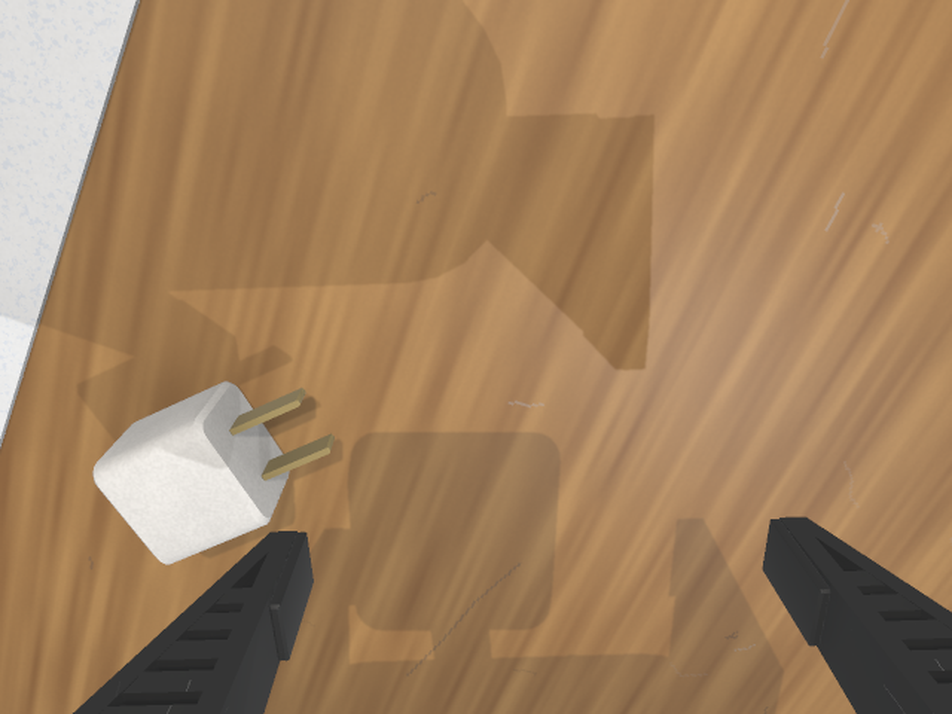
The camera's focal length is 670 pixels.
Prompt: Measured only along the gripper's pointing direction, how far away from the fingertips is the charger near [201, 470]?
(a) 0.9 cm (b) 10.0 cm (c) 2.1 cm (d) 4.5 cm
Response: c

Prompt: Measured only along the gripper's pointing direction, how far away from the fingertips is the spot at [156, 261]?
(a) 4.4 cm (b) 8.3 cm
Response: a

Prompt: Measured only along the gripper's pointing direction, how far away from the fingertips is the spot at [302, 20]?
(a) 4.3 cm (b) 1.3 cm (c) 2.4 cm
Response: a

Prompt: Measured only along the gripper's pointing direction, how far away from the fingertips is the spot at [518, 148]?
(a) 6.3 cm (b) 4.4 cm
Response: b

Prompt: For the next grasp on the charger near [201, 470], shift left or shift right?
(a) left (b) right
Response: a

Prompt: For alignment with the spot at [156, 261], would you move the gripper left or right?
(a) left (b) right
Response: a

